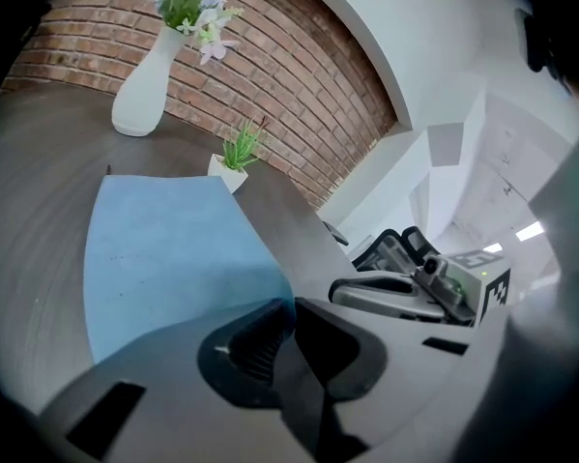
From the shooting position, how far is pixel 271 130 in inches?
20.32

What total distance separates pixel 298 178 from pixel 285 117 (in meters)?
0.303

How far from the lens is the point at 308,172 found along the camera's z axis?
0.725 meters

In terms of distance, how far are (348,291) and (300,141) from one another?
0.659 metres

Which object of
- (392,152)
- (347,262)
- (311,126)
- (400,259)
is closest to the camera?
(347,262)

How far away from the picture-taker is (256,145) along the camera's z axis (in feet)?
1.772

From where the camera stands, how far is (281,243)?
9.61 inches

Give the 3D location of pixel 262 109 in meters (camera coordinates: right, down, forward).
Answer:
(-0.102, -0.461, 0.448)

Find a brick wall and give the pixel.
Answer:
(297, 88)

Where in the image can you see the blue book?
(171,262)

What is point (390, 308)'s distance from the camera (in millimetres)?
95

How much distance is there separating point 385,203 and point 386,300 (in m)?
0.931

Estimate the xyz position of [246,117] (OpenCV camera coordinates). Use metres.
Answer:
(-0.163, -0.428, 0.449)

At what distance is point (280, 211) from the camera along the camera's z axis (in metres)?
0.336

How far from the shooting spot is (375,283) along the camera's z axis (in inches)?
5.21

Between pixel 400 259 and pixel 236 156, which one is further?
pixel 400 259

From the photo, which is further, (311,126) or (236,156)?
(311,126)

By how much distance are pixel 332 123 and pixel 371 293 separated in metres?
0.730

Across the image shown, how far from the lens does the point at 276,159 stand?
61.9cm
